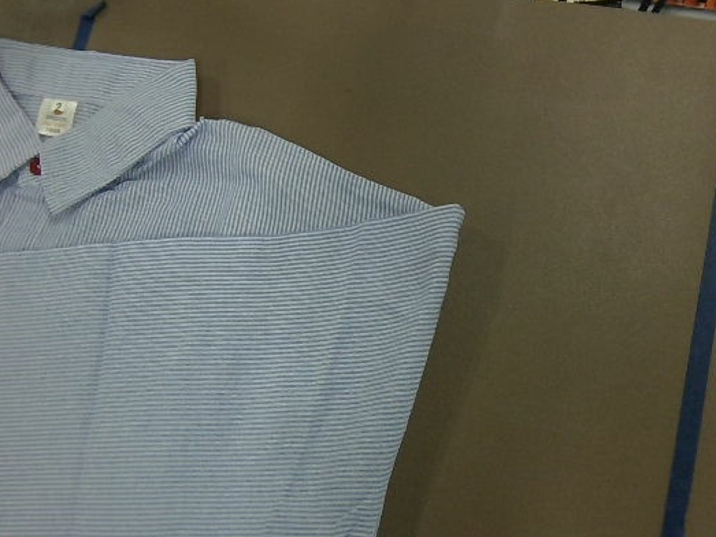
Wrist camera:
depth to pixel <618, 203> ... 33.6 cm
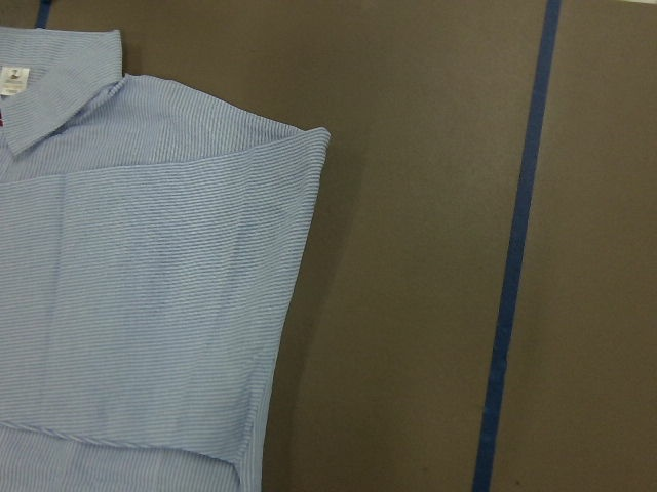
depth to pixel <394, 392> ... 30.2 cm
